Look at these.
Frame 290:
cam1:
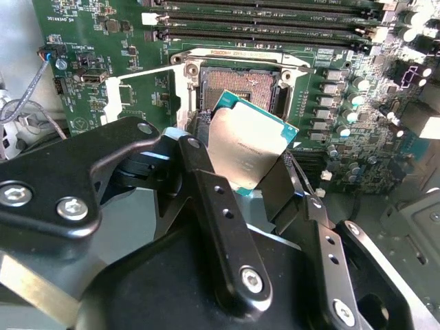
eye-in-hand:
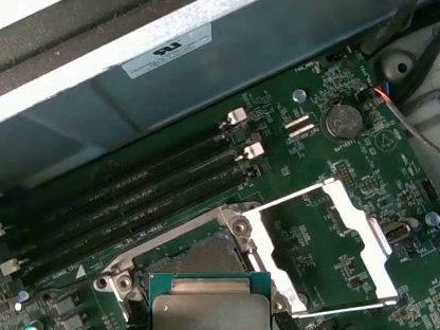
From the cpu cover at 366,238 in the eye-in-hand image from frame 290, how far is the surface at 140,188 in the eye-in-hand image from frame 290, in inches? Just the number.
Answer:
4.6
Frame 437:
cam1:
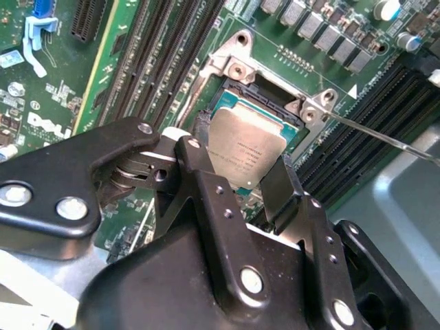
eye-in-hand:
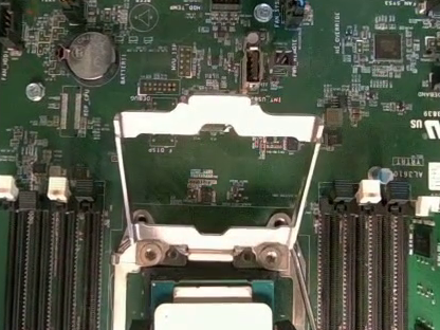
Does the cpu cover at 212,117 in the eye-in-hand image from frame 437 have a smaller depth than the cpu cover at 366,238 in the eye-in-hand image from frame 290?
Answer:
yes
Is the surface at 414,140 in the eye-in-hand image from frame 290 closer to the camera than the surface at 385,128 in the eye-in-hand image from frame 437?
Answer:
no
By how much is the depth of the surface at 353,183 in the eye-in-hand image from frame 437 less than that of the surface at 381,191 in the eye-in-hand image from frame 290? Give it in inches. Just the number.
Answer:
2.8
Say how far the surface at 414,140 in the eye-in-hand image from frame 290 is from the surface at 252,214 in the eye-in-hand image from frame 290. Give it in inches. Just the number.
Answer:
4.4
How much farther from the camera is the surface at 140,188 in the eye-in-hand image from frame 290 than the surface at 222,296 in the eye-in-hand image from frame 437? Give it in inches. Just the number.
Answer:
3.1
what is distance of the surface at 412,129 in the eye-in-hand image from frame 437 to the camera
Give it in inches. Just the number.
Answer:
6.9
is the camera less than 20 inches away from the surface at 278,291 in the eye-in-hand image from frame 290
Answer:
yes
